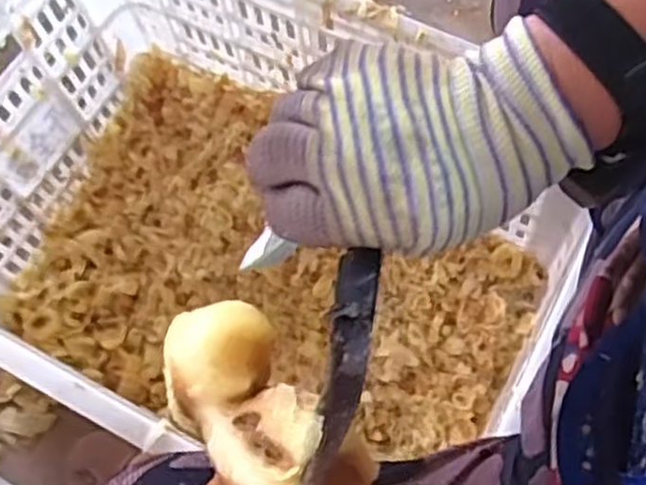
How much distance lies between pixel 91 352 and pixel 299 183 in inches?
21.26

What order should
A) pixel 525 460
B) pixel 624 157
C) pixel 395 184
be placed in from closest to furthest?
pixel 395 184, pixel 624 157, pixel 525 460

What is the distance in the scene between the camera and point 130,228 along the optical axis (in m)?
0.79

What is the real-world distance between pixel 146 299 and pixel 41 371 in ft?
0.92

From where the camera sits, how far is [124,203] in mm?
791

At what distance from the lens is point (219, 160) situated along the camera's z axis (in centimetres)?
75.6

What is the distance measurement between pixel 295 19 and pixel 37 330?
0.40 meters

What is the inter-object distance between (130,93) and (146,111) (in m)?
0.03

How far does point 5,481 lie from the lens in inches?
29.04

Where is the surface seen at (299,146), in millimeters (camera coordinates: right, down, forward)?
(-8, -36, 276)

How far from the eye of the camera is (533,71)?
282 millimetres

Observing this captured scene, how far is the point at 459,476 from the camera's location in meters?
0.36

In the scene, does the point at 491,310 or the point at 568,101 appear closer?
the point at 568,101

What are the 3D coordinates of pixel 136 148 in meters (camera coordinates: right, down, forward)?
(-0.192, -0.100, 0.796)

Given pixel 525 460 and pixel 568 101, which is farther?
pixel 525 460

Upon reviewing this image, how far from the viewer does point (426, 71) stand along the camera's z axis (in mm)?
290

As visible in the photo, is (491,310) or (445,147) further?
(491,310)

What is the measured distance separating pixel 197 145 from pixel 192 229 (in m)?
0.09

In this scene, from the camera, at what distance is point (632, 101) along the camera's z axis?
283mm

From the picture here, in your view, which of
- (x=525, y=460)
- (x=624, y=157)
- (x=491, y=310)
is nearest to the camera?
(x=624, y=157)

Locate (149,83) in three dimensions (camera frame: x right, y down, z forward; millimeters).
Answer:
(-182, -170, 803)

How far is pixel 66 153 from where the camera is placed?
0.77 meters

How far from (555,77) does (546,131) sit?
0.02 m
